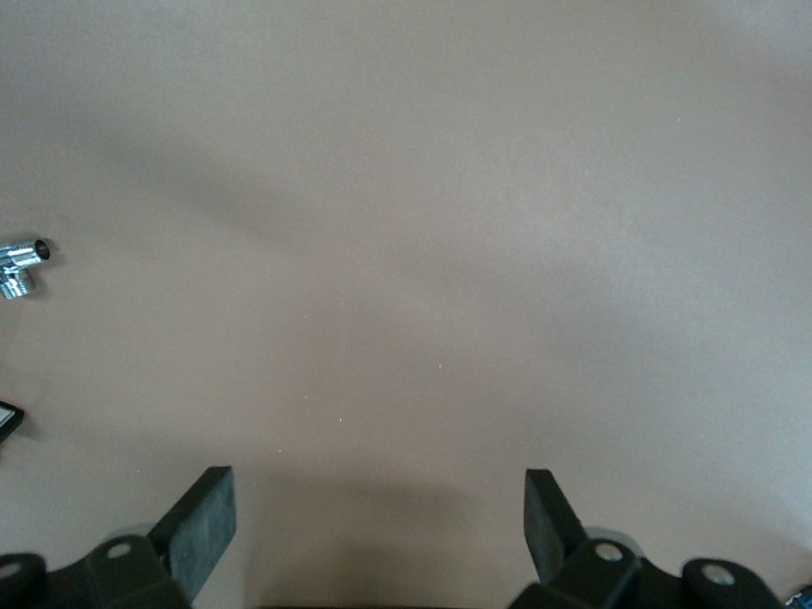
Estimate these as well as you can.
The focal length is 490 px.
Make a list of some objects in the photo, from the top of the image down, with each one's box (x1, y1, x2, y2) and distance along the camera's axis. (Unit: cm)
- silver metal pipe fitting: [0, 239, 51, 299]; 33.0 cm
- black rectangular device: [0, 401, 24, 443]; 37.6 cm

